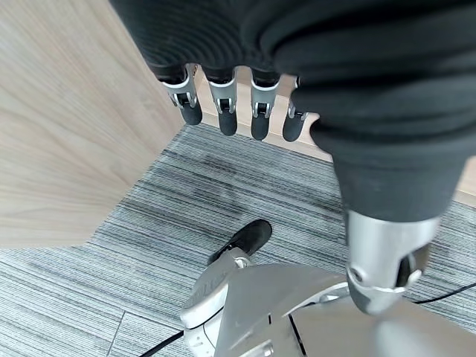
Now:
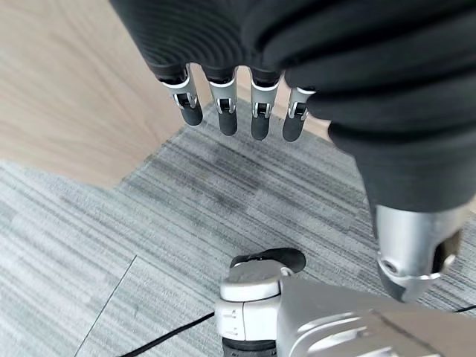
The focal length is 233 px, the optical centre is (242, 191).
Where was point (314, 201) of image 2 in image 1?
[299, 215]
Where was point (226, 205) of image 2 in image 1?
[213, 236]
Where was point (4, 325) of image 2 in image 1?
out of view
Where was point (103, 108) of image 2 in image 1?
[61, 168]
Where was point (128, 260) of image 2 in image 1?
[116, 319]
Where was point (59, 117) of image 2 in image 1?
[12, 189]
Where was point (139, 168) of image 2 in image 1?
[112, 215]
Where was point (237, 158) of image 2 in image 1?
[215, 186]
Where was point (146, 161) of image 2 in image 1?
[118, 206]
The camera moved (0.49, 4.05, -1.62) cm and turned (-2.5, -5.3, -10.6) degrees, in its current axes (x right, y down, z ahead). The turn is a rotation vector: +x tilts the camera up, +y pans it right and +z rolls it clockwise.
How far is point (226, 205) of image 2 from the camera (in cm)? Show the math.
Match in image 1: (213, 236)
Lens distortion: small
Corrected for the turn = (213, 236) rotated by (2.5, 5.3, 10.6) degrees = (228, 221)
Shift in y = 221 - 205 = 16 px
Pixels from centre = 221 - 191 = 30 px
Depth = (focal length * move down - pixels from centre * move ahead) / shift = (233 * 4.05 - 30 * (-1.62)) / 16 = (943.65 - (-48.6)) / 16 = 992.25 / 16 = 62.0 cm
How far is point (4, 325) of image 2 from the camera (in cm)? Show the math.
Match in image 1: out of view, so can't triangulate
Depth ≈ 59.1 cm
